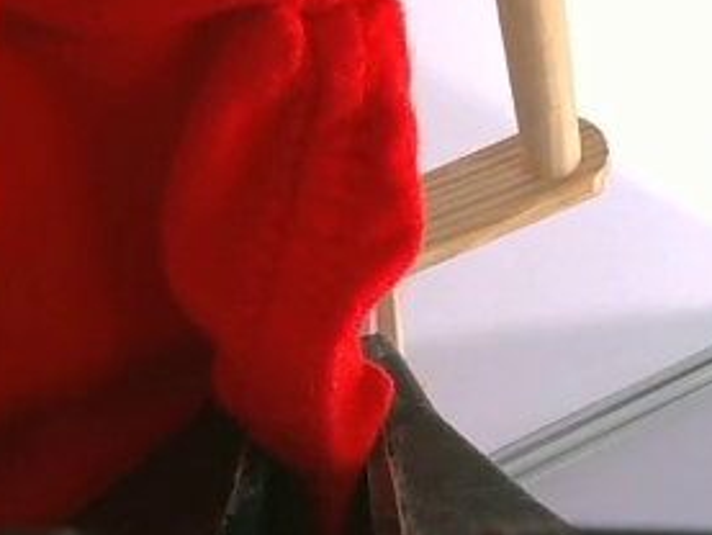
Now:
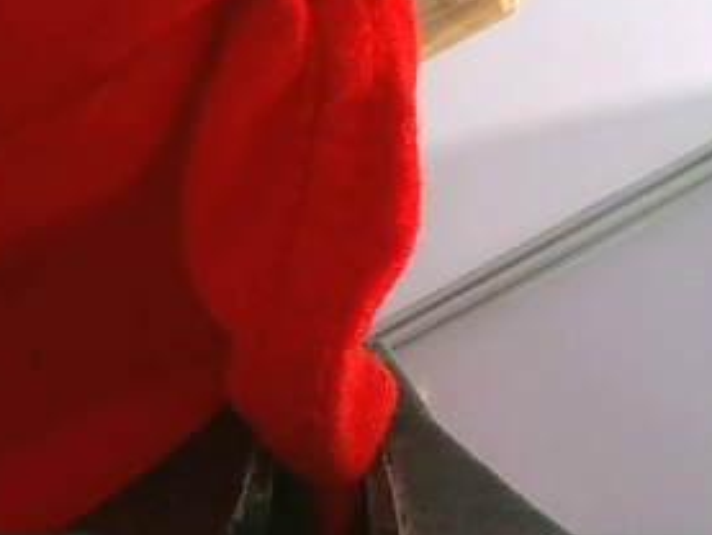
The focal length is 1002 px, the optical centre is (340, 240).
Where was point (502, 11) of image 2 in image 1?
[592, 191]
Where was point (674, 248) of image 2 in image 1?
[645, 467]
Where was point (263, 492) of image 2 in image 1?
on the gripper
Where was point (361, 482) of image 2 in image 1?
on the gripper
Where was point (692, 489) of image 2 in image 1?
out of view
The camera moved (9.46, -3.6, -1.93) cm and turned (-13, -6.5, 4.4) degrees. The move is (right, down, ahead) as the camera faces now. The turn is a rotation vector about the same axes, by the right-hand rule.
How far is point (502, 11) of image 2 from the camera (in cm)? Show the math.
Match in image 1: (592, 191)
Lens distortion: small
Corrected for the turn = (592, 191) rotated by (13, 6.5, -4.4) degrees = (717, -76)
Shift in x = 717 - 502 = 215 px
Pixels from centre = 717 - 340 = 377 px
Depth = (focal length * move right - pixels from centre * move ahead) / shift = (1002 * 9.46 - 377 * (-1.93)) / 215 = (9478.92 - (-727.61)) / 215 = 10206.53 / 215 = 47.5 cm
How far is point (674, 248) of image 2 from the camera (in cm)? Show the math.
Match in image 1: (645, 467)
Lens distortion: small
Corrected for the turn = (645, 467) rotated by (13, 6.5, -4.4) degrees = (774, 212)
Shift in x = 774 - 674 = 100 px
Pixels from centre = 774 - 340 = 434 px
Depth = (focal length * move right - pixels from centre * move ahead) / shift = (1002 * 9.46 - 434 * (-1.93)) / 100 = (9478.92 - (-837.62)) / 100 = 10316.54 / 100 = 103.2 cm
